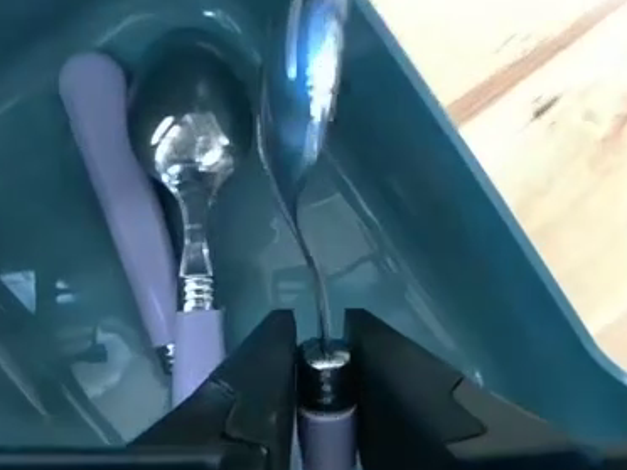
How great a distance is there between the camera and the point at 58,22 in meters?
0.140

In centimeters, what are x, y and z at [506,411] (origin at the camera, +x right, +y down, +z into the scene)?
(2.3, 2.1, 6.7)

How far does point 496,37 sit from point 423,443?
0.523ft

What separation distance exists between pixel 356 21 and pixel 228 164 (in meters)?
0.049

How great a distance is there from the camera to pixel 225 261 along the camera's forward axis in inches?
6.40

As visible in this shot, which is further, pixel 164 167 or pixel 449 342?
pixel 449 342

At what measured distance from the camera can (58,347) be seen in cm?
15.1

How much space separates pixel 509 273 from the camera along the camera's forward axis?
14.4cm

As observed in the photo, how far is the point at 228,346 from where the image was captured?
0.162 meters

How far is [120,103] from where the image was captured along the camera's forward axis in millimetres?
148

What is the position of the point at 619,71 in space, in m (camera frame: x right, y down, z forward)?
(0.107, -0.058, 0.200)

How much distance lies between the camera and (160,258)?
149 millimetres

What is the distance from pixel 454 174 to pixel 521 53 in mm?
80

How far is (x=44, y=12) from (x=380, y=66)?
0.086 m

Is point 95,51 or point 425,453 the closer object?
point 425,453

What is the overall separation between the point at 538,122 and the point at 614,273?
0.060 meters

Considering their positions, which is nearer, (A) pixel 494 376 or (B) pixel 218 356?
(B) pixel 218 356

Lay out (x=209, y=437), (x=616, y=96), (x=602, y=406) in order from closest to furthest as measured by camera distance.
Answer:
(x=209, y=437)
(x=602, y=406)
(x=616, y=96)

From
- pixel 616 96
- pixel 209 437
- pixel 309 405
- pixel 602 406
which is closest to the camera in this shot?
pixel 209 437

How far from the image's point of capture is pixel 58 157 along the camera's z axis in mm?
149

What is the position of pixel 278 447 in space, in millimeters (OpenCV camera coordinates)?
(-4, 24, 62)

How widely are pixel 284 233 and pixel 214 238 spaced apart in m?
0.021

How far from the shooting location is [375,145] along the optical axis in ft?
0.513
